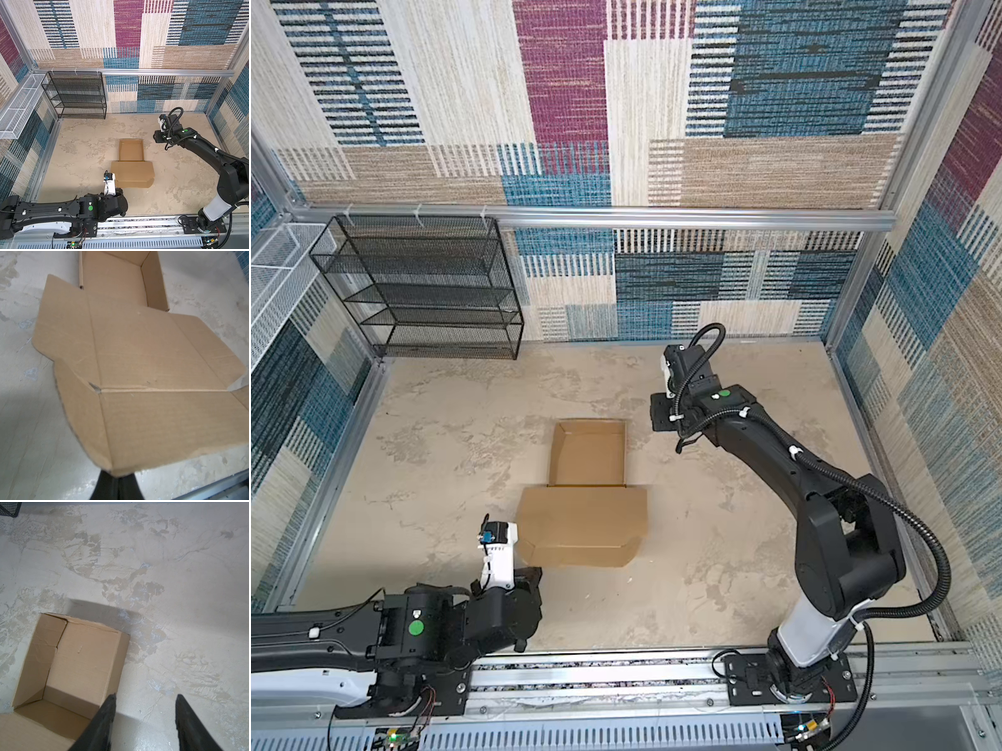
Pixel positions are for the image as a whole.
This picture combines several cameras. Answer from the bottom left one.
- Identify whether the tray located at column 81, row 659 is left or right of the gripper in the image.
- left
